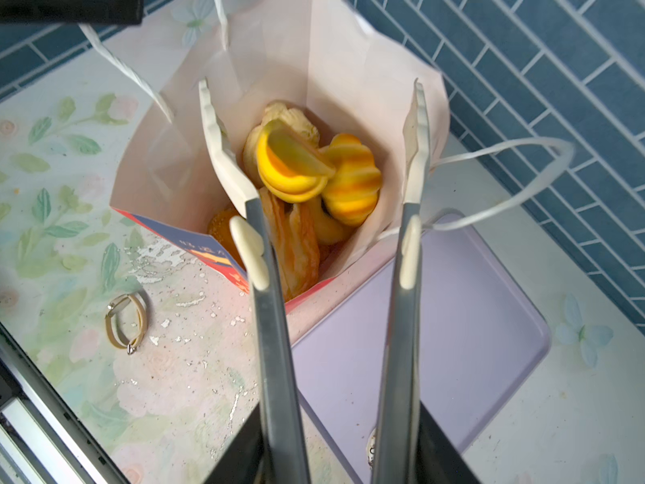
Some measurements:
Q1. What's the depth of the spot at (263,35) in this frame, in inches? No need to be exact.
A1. about 8 inches

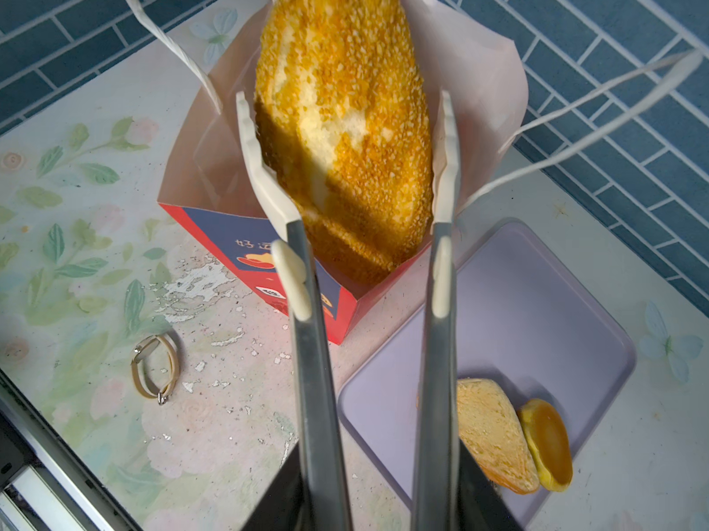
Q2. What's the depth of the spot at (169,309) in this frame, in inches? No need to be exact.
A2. about 16 inches

